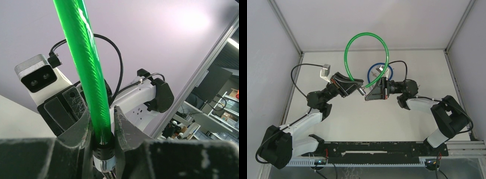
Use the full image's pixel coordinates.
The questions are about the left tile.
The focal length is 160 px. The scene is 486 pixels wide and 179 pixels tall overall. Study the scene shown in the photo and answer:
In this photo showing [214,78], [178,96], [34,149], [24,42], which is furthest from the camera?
[214,78]

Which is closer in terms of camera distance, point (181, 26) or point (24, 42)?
point (24, 42)

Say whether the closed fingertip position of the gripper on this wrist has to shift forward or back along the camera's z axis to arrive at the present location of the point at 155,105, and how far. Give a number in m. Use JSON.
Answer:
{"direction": "forward", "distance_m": 0.315}

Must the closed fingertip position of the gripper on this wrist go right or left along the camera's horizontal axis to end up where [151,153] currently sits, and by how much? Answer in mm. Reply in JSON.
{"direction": "right", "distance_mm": 20}

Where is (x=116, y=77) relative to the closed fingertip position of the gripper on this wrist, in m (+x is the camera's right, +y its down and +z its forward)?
(-0.002, -0.077, 0.662)

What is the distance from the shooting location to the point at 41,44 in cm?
72.1

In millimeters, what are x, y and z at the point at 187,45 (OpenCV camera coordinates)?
(339, -220, 825)

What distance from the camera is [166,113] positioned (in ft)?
3.011

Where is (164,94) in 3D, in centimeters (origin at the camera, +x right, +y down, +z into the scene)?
(11.9, 1.5, 44.4)

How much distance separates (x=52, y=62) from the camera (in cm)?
21.3

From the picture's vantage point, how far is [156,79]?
43.7cm

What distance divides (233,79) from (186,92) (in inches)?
172.68

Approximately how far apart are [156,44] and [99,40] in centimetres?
28.0

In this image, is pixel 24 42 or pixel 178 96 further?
pixel 178 96

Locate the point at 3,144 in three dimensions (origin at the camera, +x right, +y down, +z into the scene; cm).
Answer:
(-2.5, 1.2, 3.2)

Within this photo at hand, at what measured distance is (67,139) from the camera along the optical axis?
0.242 ft

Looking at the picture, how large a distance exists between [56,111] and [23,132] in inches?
18.96

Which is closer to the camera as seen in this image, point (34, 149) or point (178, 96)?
point (34, 149)

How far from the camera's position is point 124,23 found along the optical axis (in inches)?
29.66

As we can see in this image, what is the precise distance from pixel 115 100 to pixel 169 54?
0.538 m

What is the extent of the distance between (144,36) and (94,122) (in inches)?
29.69

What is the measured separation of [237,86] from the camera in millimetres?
4224

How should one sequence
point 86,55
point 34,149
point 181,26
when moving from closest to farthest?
point 34,149 < point 86,55 < point 181,26

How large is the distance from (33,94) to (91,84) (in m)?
0.174

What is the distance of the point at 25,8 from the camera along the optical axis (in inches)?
26.57

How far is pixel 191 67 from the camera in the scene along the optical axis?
858 millimetres

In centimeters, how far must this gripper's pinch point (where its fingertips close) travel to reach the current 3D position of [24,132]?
57.3
